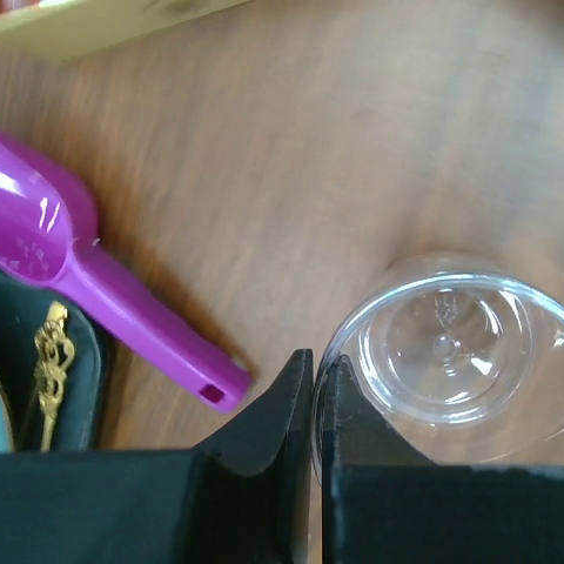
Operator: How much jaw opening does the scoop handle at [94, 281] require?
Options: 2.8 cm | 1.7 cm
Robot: 2.8 cm
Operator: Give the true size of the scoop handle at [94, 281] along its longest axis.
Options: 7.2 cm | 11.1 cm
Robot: 11.1 cm
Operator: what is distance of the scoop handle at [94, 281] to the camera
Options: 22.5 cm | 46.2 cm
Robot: 22.5 cm
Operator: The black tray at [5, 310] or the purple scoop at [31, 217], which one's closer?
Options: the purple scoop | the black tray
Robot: the purple scoop
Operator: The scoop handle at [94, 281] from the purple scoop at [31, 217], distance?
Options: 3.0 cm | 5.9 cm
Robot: 5.9 cm
